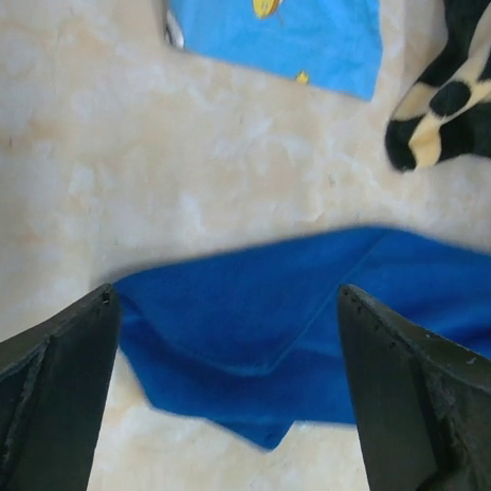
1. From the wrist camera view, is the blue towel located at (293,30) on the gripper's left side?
no
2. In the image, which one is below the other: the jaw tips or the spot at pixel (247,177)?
the jaw tips
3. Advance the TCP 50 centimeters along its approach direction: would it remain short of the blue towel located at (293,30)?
no
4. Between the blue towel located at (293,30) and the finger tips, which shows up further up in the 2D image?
the blue towel located at (293,30)
